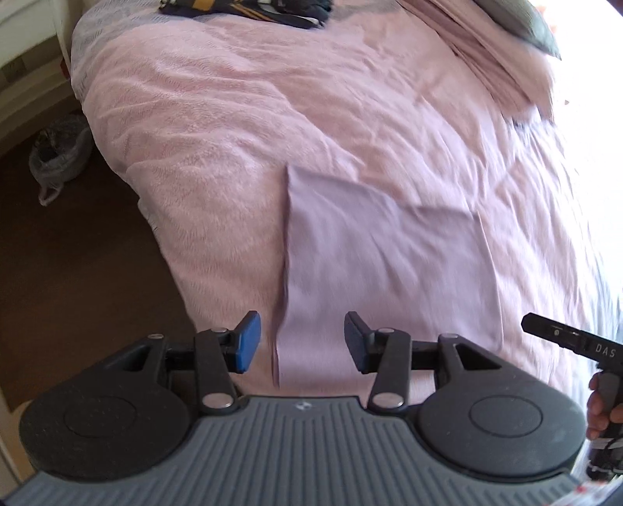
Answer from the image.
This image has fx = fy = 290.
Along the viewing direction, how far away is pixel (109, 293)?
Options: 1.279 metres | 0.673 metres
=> 0.673 metres
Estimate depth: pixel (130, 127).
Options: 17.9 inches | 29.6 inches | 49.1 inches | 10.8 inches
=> 10.8 inches
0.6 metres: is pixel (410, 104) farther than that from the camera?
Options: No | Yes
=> No
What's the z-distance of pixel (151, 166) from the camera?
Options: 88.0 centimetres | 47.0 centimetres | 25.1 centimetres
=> 25.1 centimetres
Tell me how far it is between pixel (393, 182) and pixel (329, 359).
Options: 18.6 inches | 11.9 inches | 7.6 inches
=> 7.6 inches
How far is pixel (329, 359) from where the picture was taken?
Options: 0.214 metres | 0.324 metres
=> 0.214 metres
